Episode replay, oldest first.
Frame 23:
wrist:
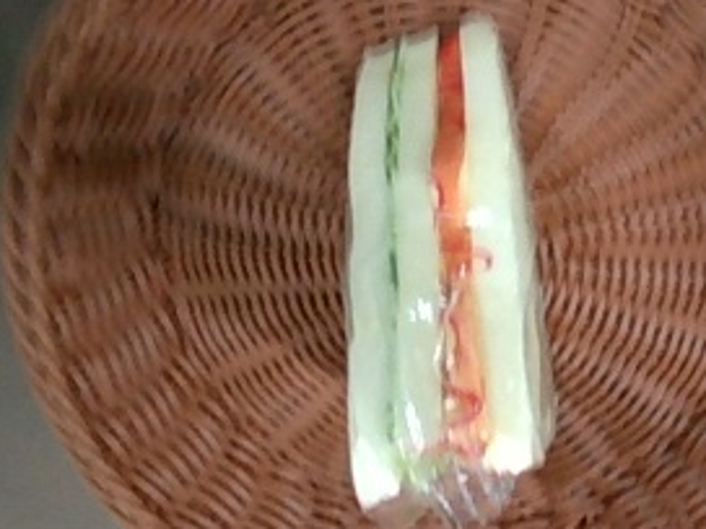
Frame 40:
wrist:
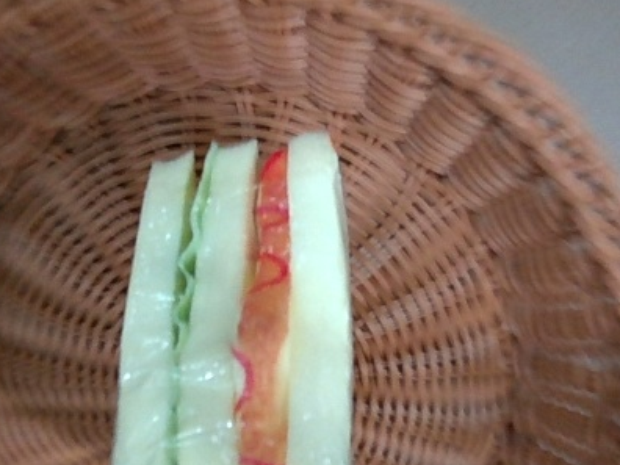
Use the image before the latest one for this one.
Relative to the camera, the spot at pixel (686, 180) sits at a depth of 337 mm.
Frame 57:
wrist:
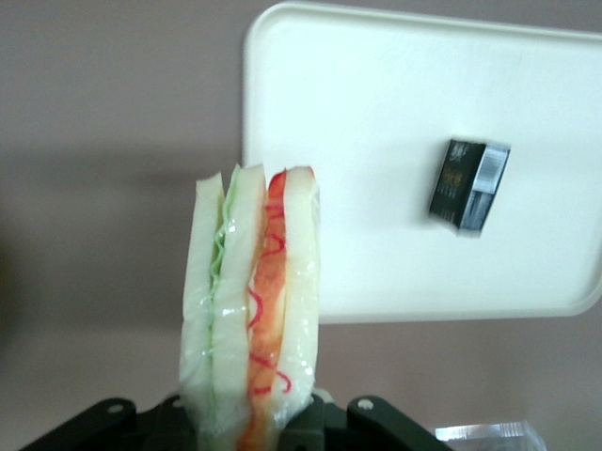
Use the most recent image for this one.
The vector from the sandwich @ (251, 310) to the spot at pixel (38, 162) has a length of 271 mm.
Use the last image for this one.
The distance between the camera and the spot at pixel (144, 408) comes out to 357 mm.
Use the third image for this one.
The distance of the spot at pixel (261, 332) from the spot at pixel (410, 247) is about 264 mm.
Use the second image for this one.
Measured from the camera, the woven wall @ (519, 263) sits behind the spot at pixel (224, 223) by 71 mm.
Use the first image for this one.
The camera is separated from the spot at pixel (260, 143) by 359 mm.
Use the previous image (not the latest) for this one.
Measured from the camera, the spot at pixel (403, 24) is 178 mm away.
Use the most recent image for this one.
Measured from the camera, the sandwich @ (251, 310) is 108 mm away.
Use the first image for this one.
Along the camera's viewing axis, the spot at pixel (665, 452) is 362 mm out.
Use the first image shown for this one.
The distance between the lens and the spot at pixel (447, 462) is 255 mm.
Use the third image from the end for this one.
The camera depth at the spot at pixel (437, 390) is 260 mm.
